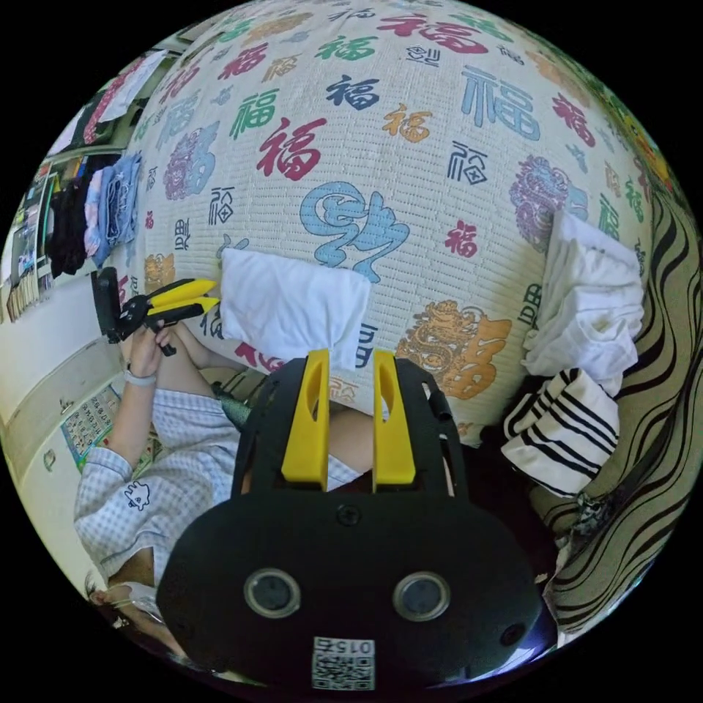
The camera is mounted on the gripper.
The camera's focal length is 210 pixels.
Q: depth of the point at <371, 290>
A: 28.4 cm from the camera.
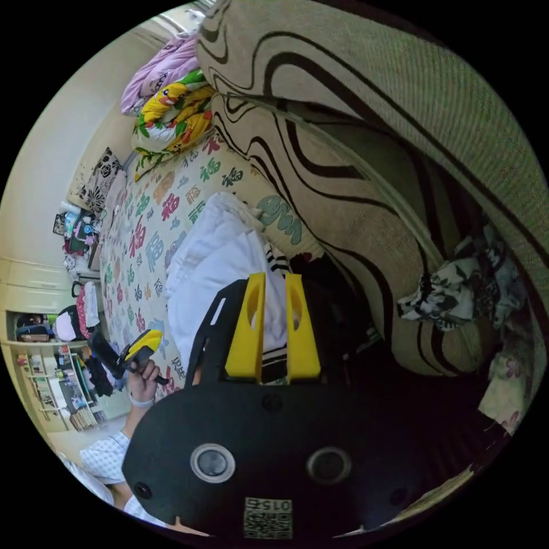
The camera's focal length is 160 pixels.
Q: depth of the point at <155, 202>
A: 63.8 cm from the camera.
